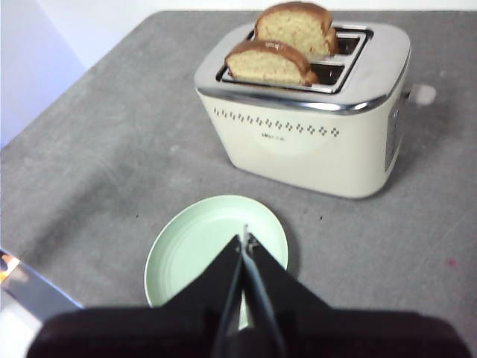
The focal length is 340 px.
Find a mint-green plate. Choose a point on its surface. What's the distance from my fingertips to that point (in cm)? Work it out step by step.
Where the fingertips would meet: at (244, 242), depth: about 13.4 cm
Mint-green plate: at (212, 242), depth: about 48.7 cm
Forward = object depth - fingertip depth = 48.7 - 13.4 = 35.3 cm
Right of the fingertips: about -4.6 cm
Down from the fingertips: about 6.8 cm
Total distance = sqrt(forward^2 + right^2 + down^2) = sqrt(35.3^2 + (-4.6)^2 + 6.8^2) = 36.2 cm
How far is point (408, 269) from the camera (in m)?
0.40
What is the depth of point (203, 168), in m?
0.59
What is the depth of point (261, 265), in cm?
10.3
